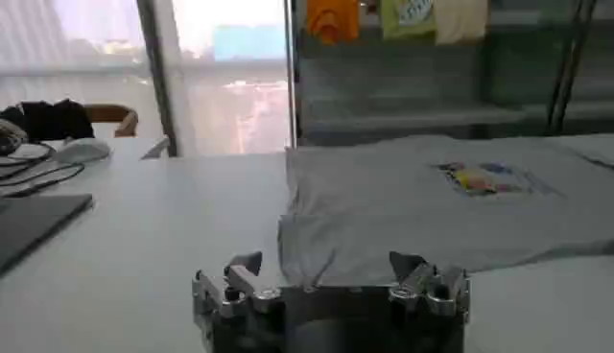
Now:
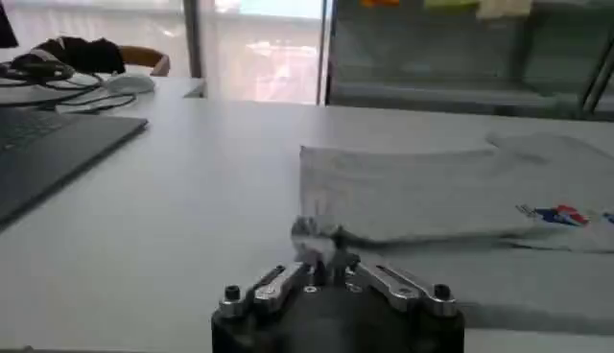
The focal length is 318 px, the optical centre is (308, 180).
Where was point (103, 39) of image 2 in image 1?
[66, 100]
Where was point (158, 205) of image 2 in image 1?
[82, 315]
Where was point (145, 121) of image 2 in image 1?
[89, 197]
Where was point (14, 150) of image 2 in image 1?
out of view
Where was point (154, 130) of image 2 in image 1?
[100, 205]
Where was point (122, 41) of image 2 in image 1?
[88, 100]
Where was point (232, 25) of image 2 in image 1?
[201, 72]
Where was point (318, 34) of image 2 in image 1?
[286, 73]
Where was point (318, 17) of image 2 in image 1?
[284, 57]
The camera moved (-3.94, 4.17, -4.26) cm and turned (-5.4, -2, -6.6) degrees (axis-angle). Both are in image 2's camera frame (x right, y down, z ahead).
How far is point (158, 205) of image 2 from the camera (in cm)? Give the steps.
Match in image 1: (82, 315)
Lens distortion: small
Without the rotation = (82, 315) rotated by (5.4, 2, 6.6) degrees = (93, 254)
Parallax in x = 93 - 158 = -65 px
Pixels from centre = 93 - 308 = -215 px
Depth = (focal length * move right - pixels from centre * move ahead) / parallax = (318 * (-3.94) - (-215) * (-4.26)) / (-65) = (-1252.92 - 915.9) / (-65) = -2168.82 / (-65) = 33.4 cm
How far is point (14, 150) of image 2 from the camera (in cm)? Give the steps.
Match in image 1: out of view, so can't triangulate
Depth ~ 39.5 cm
